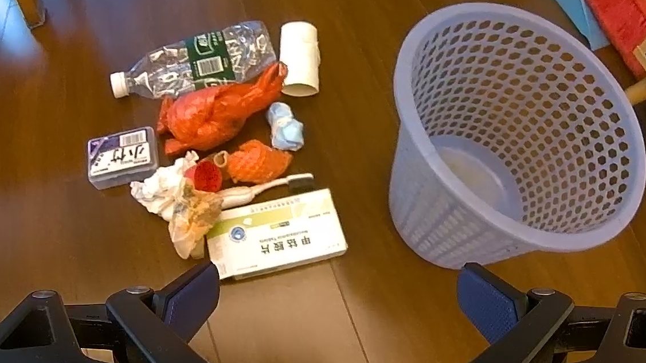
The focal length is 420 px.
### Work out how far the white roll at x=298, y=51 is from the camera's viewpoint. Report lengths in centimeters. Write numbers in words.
fifty-one centimetres

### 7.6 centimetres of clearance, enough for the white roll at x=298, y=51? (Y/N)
Y

